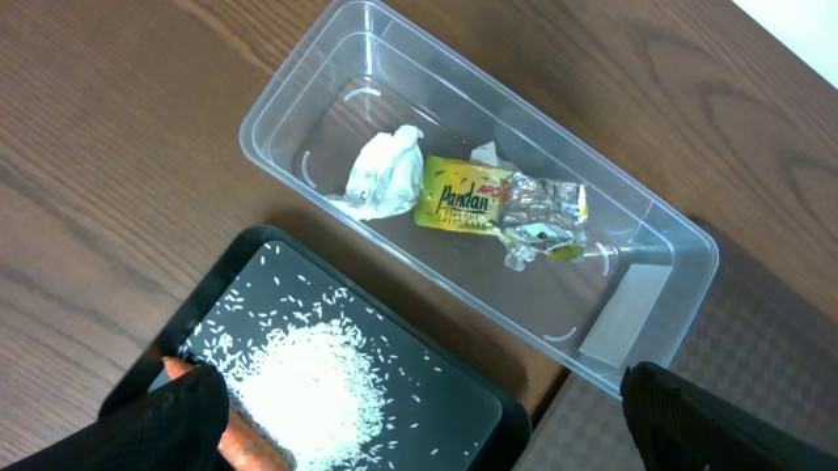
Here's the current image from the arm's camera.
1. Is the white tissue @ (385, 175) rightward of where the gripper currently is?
no
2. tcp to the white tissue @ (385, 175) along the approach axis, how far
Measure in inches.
about 9.5in
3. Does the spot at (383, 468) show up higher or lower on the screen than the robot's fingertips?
lower
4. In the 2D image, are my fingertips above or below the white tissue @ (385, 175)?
below
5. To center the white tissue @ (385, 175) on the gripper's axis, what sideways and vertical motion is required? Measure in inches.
1.1in left and 1.2in down
